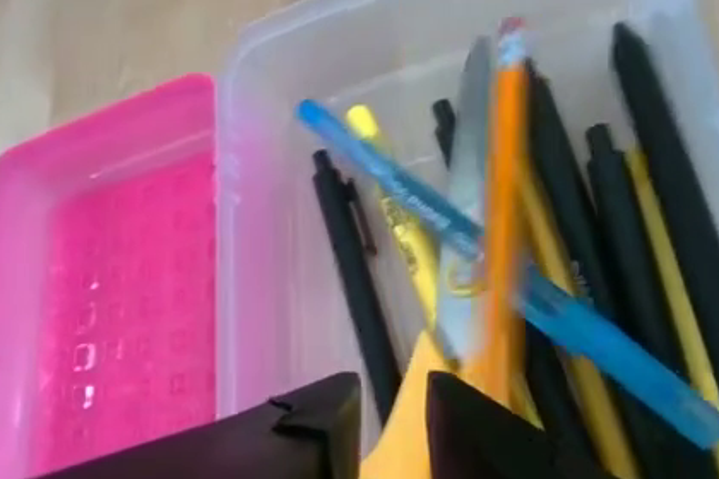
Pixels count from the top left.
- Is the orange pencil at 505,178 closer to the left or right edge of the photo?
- Right
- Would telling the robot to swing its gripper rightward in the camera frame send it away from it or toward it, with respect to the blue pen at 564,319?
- Toward it
